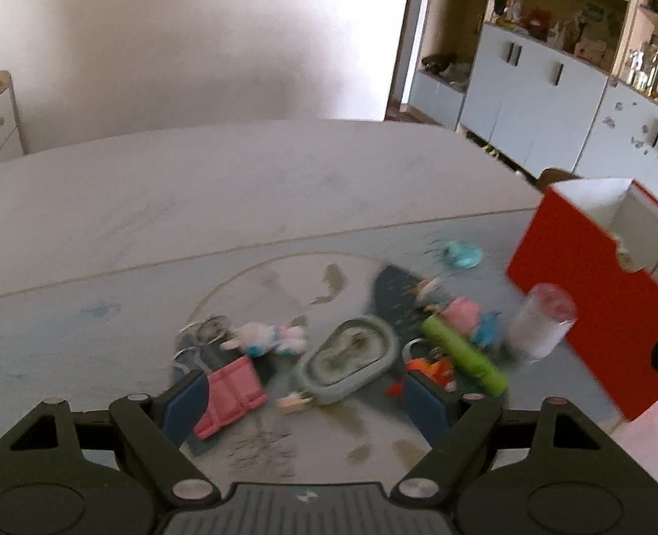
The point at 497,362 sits 28.6 cm from the camera.
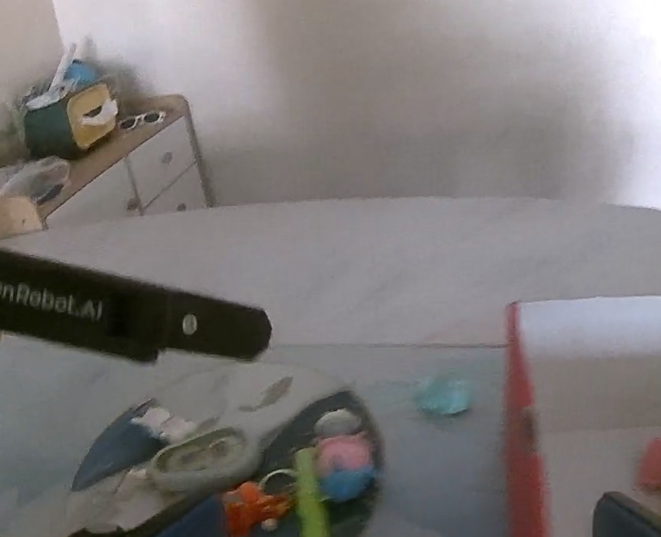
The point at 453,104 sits 127.5 cm from the camera.
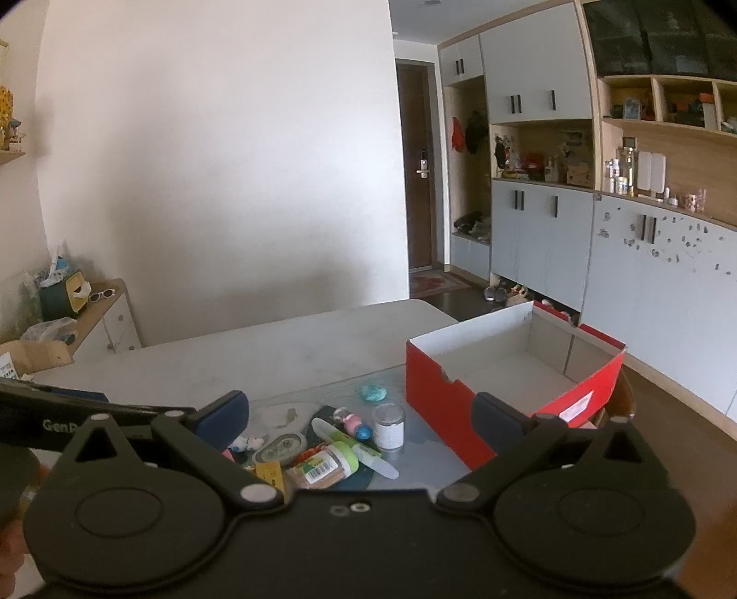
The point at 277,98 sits 113.3 cm from the camera.
